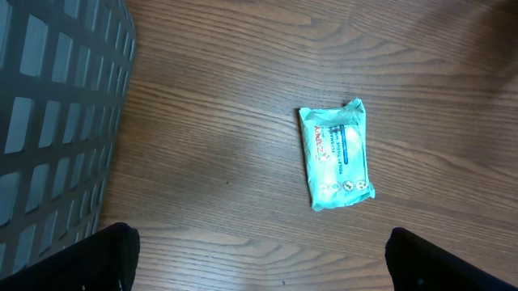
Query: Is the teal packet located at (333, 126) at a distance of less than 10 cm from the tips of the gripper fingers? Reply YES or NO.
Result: NO
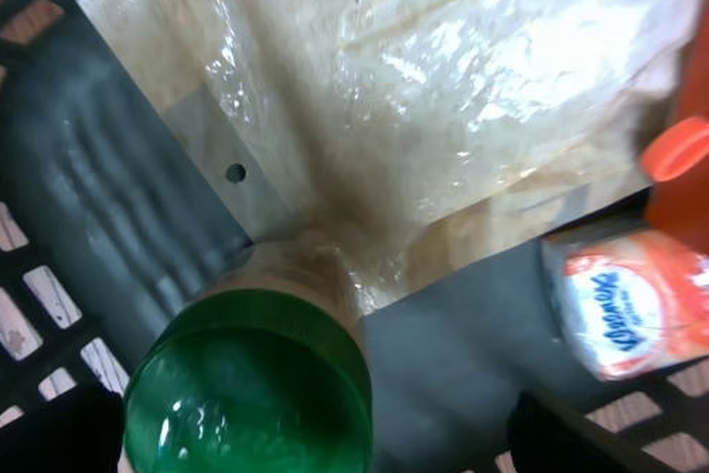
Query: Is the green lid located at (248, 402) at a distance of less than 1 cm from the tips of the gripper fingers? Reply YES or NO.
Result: NO
